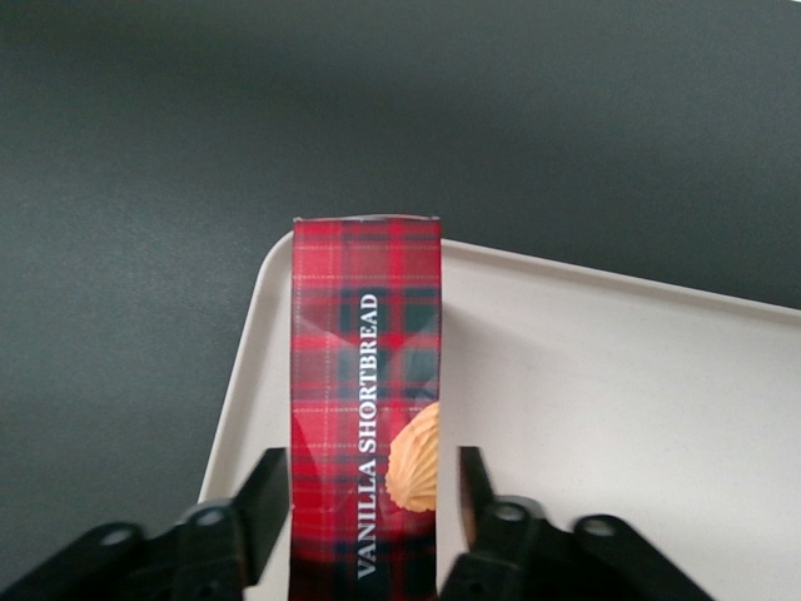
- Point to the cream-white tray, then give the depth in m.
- (x=601, y=401), 0.22 m
